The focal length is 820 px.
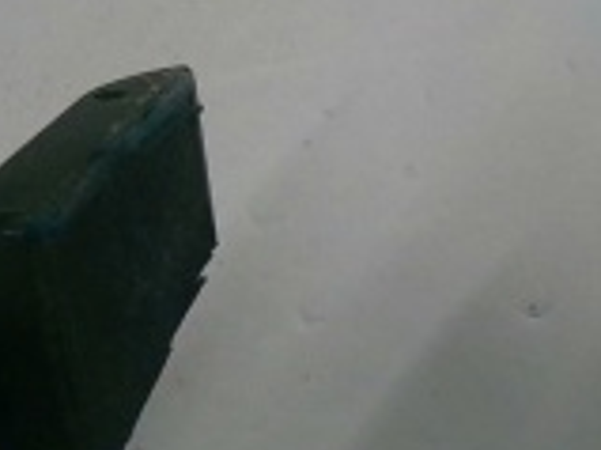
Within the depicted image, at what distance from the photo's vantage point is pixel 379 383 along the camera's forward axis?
12.8cm

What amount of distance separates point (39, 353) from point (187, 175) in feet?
0.101

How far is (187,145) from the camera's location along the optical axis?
10.0cm

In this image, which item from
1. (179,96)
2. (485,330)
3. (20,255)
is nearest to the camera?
(20,255)

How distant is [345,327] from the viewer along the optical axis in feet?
0.438

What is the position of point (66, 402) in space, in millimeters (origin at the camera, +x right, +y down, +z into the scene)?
(-20, 15, 78)

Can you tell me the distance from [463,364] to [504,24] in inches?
2.61

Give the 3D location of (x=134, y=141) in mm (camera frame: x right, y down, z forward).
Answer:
(-16, -9, 88)

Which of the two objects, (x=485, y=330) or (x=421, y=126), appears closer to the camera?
(x=485, y=330)

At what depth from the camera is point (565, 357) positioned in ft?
0.393

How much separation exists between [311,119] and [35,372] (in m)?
0.087

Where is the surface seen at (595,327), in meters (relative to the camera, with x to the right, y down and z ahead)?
(0.045, 0.016, 0.120)

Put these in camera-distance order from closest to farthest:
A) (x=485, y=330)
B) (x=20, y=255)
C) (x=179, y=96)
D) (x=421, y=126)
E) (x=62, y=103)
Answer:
(x=20, y=255) < (x=179, y=96) < (x=485, y=330) < (x=421, y=126) < (x=62, y=103)

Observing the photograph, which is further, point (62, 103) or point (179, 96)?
point (62, 103)

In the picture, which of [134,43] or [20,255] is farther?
[134,43]

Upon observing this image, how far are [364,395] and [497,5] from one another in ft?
0.256

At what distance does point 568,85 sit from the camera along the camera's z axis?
14.0 centimetres

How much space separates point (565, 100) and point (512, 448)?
6.1 centimetres

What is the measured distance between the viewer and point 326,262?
0.459ft

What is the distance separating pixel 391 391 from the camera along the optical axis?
126 mm

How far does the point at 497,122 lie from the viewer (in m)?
0.141

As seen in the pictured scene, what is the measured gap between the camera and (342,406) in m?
0.128
